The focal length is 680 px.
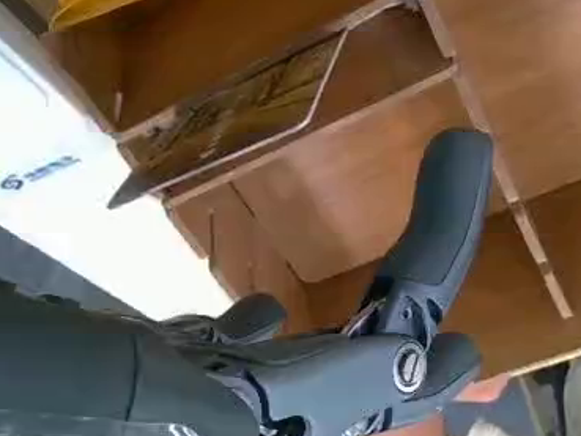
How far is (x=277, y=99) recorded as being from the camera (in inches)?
6.05

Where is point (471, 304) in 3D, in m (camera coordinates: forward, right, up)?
(0.243, 0.065, -0.031)

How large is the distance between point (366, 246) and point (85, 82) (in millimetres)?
124

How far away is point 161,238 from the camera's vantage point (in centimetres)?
37.3

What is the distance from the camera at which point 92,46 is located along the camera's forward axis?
0.202 m

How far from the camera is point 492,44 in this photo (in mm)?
216

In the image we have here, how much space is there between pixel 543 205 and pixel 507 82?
51 millimetres

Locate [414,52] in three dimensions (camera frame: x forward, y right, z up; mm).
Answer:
(184, 34, 45)

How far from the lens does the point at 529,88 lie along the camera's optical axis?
224 millimetres

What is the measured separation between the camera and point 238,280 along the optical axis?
230mm

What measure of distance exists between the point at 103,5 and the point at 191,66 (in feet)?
0.093

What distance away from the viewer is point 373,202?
0.254 m

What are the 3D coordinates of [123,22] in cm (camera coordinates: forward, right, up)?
(21.7, -5.3, 6.2)

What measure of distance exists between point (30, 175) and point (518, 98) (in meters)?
0.194

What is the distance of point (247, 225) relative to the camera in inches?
9.97

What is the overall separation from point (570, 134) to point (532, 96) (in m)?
0.022

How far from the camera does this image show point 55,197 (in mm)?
332

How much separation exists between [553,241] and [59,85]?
187 mm
